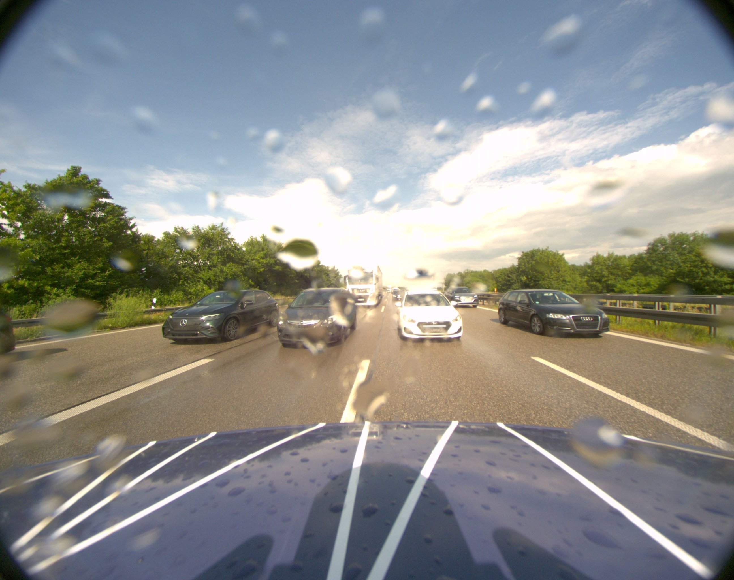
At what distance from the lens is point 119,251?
16669 mm

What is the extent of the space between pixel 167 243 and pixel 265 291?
13.1 metres

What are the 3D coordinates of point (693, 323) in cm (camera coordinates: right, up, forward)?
(831, -78, 659)

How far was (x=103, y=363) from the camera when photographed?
6.40m

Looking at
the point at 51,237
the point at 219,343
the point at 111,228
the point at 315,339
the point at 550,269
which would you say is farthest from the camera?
the point at 550,269

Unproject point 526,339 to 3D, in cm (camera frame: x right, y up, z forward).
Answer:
(493, -144, 804)

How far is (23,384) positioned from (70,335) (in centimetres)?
816

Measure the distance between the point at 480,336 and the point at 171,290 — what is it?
76.3 ft

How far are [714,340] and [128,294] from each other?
89.3 ft

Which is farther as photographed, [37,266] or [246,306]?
[37,266]

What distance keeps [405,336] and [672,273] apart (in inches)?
1523

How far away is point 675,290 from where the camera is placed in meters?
30.4

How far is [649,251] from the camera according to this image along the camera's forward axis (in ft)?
120

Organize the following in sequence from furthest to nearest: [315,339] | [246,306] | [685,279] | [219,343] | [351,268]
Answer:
[685,279] → [351,268] → [246,306] → [219,343] → [315,339]

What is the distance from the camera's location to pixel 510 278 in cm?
6814

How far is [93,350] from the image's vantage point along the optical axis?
794cm

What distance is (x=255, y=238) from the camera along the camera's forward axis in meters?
37.3

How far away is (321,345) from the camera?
6.55 meters

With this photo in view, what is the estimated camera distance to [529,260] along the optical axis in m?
65.2

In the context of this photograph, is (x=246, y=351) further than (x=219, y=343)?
No

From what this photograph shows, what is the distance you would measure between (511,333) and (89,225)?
75.6 ft

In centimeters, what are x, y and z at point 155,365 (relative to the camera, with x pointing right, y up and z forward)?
(-502, -170, 607)

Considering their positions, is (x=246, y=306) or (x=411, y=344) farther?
(x=246, y=306)
